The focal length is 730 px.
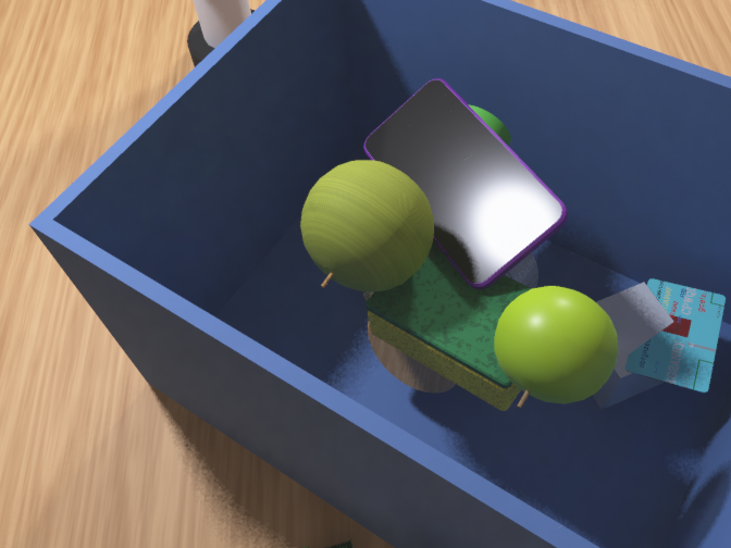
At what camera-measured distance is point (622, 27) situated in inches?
30.97

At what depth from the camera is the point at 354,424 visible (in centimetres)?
33.7

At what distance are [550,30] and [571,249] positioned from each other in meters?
0.22

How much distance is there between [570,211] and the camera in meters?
0.60

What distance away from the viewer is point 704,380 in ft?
1.63

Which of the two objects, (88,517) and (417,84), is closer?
(88,517)

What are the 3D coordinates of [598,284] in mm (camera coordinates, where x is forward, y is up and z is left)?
(617, -9, -196)

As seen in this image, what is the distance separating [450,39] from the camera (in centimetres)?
52.9

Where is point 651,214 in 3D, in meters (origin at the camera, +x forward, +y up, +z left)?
(0.548, 0.044, -0.213)

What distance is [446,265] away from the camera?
1.527 feet

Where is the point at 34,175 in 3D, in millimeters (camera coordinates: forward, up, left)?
(718, 97, 327)

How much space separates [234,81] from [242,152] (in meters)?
0.06

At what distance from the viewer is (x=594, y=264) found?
0.63 meters

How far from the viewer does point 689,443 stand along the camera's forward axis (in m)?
0.54

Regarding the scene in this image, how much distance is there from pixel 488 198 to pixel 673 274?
0.21 meters

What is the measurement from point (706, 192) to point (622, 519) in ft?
0.77

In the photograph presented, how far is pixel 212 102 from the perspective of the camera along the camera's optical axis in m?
0.48

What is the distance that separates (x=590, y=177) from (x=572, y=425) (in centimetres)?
18.8

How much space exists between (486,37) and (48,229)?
313 mm
